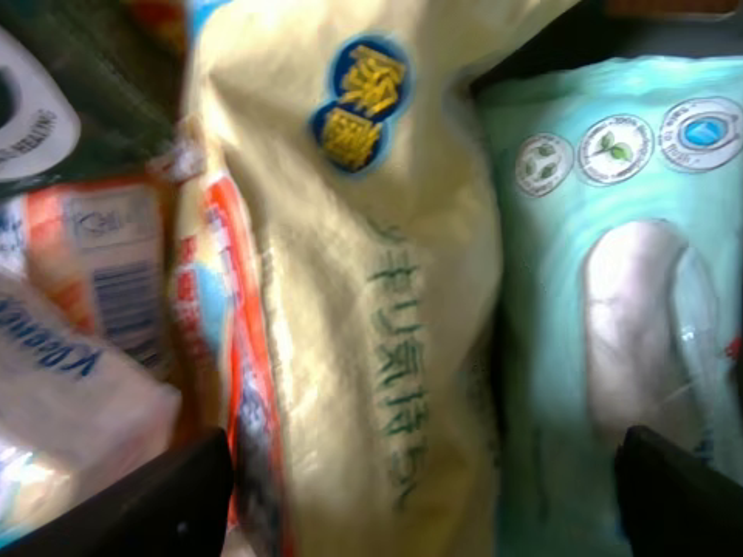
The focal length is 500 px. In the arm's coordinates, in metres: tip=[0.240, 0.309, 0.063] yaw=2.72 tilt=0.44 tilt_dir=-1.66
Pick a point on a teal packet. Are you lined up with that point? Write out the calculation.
Teal packet: pixel (607, 260)
Where the gripper would land: (415, 457)
Offset right in the picture ~ 0.036 m
Offset up in the picture ~ 0.038 m
Picture right, in the arm's axes = (cos(yaw), sin(yaw)) = (cos(2.72), sin(2.72)) = (-0.912, 0.409)
Picture up, in the arm's axes = (-sin(yaw), cos(yaw)) = (-0.409, -0.912)
Move = offset right * picture right + offset up * picture up = 0.036 * (-0.912, 0.409) + 0.038 * (-0.409, -0.912) = (-0.048, -0.020) m
Goal = tip + move = (0.240, 0.309) + (-0.048, -0.020) = (0.192, 0.289) m
Distance to move = sqrt((-0.048)**2 + (-0.020)**2) = 0.052 m
Lined up (within 0.02 m)? 0.052 >= 0.02, so no
